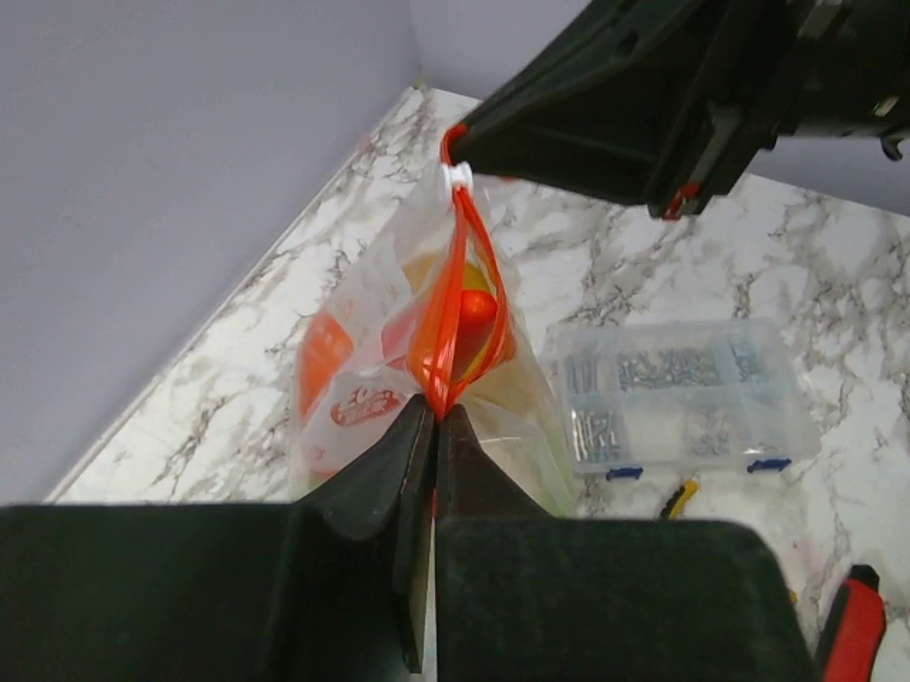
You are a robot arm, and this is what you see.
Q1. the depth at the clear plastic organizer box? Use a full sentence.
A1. The estimated depth of the clear plastic organizer box from the camera is 19 inches.

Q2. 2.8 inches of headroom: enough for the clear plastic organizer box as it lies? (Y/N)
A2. Y

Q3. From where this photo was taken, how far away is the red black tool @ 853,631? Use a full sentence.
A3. The estimated depth of the red black tool @ 853,631 from the camera is 16 inches.

